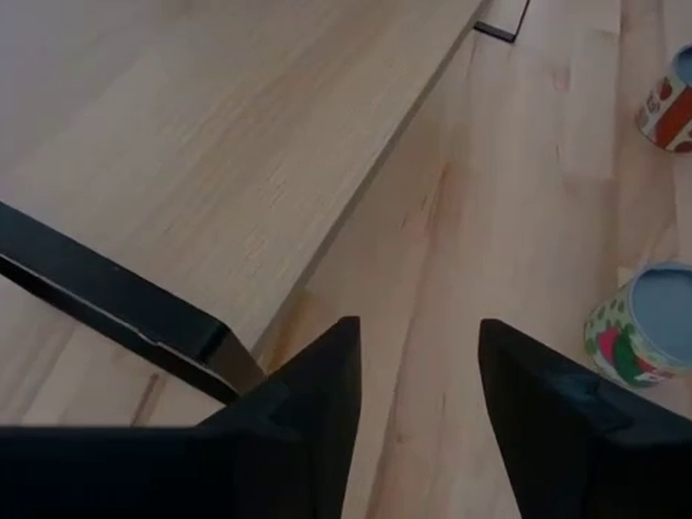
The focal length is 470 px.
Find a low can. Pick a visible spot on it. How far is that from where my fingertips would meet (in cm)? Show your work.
Where the fingertips would meet: at (429, 346), depth: about 11.0 cm
Low can: at (663, 330), depth: about 26.4 cm
Forward = object depth - fingertip depth = 26.4 - 11.0 = 15.4 cm
Right of the fingertips: about 14.8 cm
Down from the fingertips: about 1.9 cm
Total distance = sqrt(forward^2 + right^2 + down^2) = sqrt(15.4^2 + 14.8^2 + 1.9^2) = 21.4 cm
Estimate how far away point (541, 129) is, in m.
0.396
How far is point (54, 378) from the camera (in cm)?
27.9
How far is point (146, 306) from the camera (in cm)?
11.6
